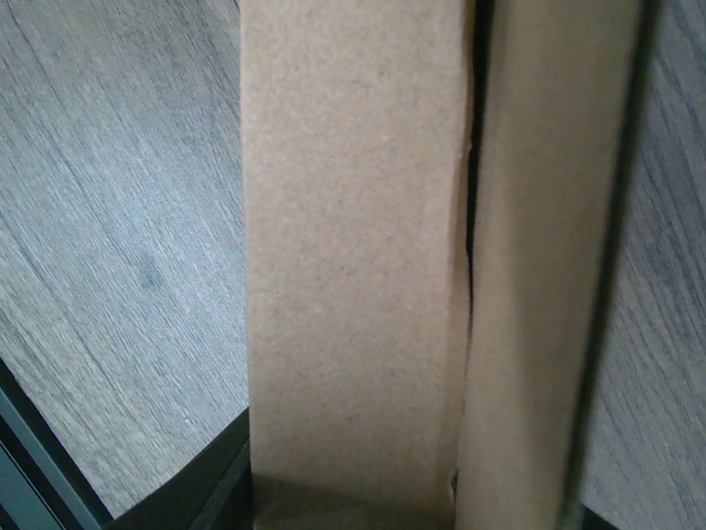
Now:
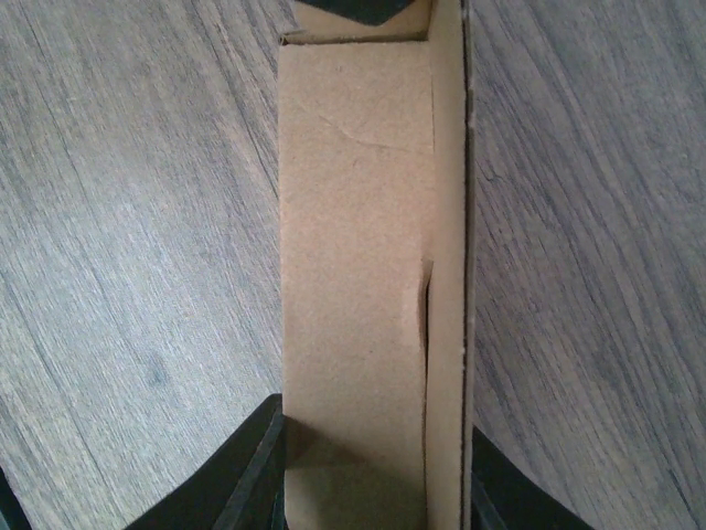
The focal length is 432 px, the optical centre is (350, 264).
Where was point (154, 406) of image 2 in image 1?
[151, 310]
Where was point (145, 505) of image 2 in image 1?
[152, 407]
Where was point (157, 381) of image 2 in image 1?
[150, 283]
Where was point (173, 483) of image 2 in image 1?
[178, 388]
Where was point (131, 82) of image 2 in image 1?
out of view
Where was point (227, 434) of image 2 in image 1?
[230, 337]
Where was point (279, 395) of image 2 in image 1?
on the gripper
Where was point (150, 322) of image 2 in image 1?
[136, 220]
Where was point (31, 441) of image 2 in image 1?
[34, 345]
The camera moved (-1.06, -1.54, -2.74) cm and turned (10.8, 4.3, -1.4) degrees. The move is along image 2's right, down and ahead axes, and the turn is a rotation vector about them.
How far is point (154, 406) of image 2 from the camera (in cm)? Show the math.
In image 1: (151, 310)
Lens distortion: small
With the camera's turn undone = (151, 310) rotated by (-10.8, -4.3, 1.4) degrees = (99, 393)
Shift in x = 99 - 154 = -55 px
Pixels from centre = 99 - 350 = -251 px
Depth = (focal length · move right - pixels from centre · move ahead) / shift = (432 · (-1.06) - (-251) · (-2.74)) / (-55) = (-457.92 - 687.74) / (-55) = -1145.66 / (-55) = 20.8 cm
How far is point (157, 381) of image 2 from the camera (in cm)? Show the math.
In image 1: (150, 283)
Lens distortion: small
With the camera's turn undone = (150, 283) rotated by (-10.8, -4.3, 1.4) degrees = (102, 363)
Shift in x = 102 - 157 = -55 px
Pixels from centre = 102 - 350 = -248 px
Depth = (focal length · move right - pixels from centre · move ahead) / shift = (432 · (-1.06) - (-248) · (-2.74)) / (-55) = (-457.92 - 679.52) / (-55) = -1137.44 / (-55) = 20.7 cm
